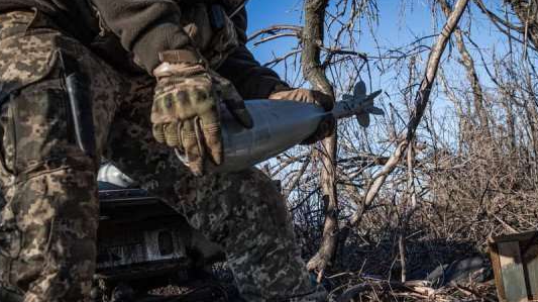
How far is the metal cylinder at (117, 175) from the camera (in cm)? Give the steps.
Edge pixels: (98, 174), (136, 185)
Actual size ≈ 24.8 cm
Apparent size = √((136 − 98)² + (185 − 174)²) = 40 px
Focal length ≈ 560 px
Distance = focal length × actual size / apparent size = 560 × 24.8 / 40 = 347.2 cm
